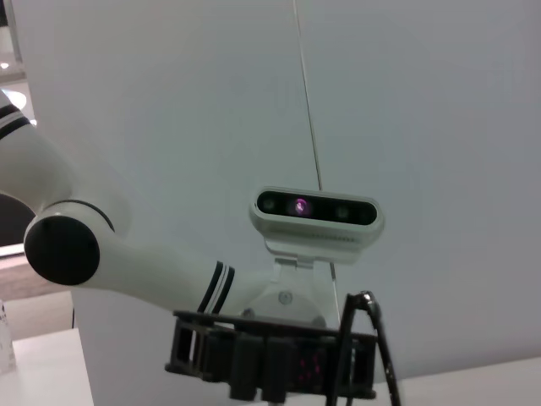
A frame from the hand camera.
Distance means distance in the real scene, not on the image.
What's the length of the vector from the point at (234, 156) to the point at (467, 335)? approx. 45.2 cm
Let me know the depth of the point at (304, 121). approx. 74.2 cm
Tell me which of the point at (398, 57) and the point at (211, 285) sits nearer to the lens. the point at (211, 285)
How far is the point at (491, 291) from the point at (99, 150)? approx. 61.9 cm
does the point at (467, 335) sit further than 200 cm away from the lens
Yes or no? no
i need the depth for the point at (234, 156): approx. 73.9 cm
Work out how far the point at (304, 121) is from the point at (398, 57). approx. 16.2 cm
